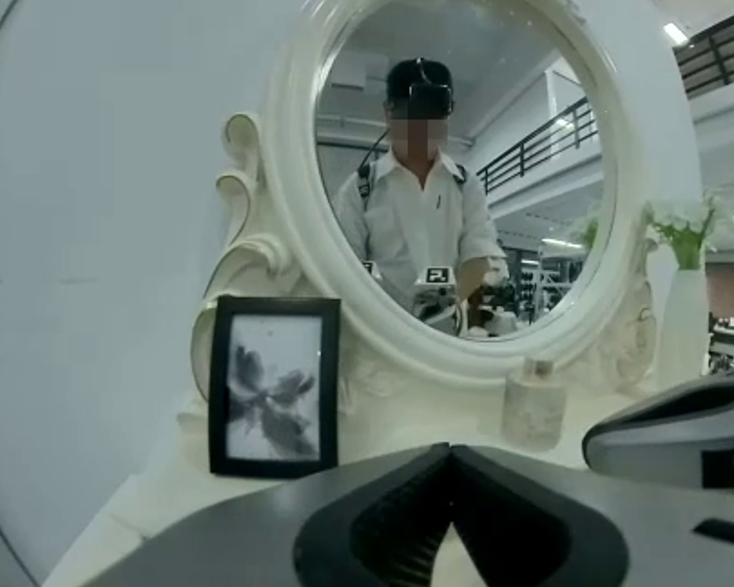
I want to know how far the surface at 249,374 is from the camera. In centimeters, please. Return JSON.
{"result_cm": 23.7}
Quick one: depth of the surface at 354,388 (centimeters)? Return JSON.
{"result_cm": 28.6}
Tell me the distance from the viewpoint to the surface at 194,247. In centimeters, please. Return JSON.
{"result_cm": 28.3}
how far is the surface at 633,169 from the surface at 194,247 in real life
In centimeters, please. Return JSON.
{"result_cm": 61.9}
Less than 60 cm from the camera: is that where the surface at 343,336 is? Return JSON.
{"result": true}
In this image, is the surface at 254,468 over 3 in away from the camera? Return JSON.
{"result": true}
